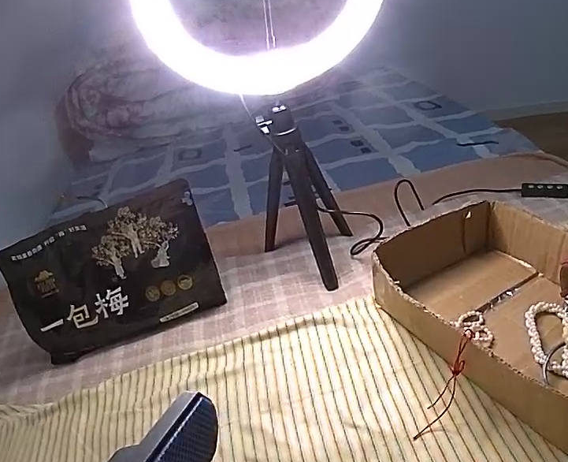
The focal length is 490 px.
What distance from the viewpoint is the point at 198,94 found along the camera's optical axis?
1225 millimetres

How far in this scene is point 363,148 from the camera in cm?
94.9

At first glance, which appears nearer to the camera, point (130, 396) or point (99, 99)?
point (130, 396)

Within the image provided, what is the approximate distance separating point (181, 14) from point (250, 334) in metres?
0.321

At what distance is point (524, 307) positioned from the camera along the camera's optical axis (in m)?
0.424

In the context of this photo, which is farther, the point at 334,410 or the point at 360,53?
the point at 360,53

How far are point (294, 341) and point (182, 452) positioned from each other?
1.236 feet

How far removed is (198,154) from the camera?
1.097 m

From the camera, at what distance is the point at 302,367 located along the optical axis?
1.418 ft

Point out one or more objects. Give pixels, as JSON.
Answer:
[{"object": "red cord", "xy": [450, 387]}]

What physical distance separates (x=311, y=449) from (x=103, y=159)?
1090mm

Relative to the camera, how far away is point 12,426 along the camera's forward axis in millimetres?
431

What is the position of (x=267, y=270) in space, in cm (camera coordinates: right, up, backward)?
(-2.1, -4.7, -59.6)

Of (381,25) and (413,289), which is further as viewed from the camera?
(381,25)

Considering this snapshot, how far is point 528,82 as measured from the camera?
186.6 cm

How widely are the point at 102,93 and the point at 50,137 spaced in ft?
0.559

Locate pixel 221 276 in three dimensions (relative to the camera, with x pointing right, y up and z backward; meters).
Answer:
(-0.079, -0.055, -0.606)

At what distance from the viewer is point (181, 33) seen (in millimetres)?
442
